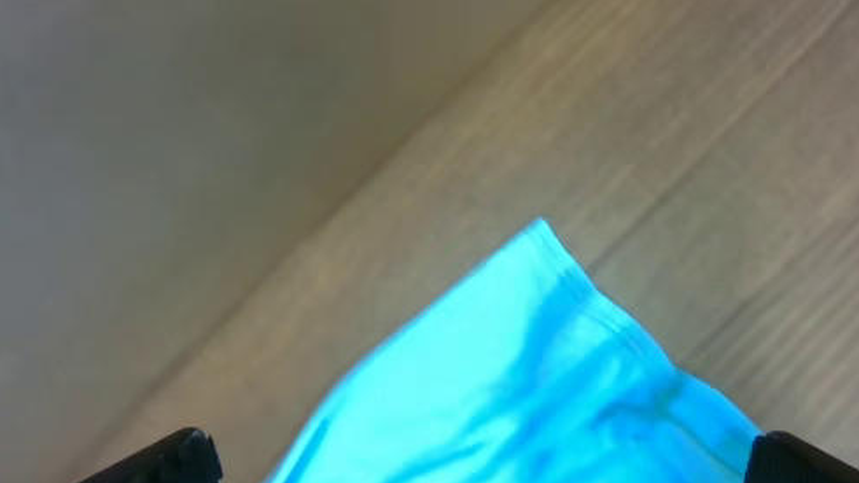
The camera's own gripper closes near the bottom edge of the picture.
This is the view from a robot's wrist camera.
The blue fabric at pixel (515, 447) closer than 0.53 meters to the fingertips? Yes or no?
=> yes
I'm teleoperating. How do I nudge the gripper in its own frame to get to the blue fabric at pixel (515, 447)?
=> right 0.020 meters, down 0.192 meters, forward 0.207 meters
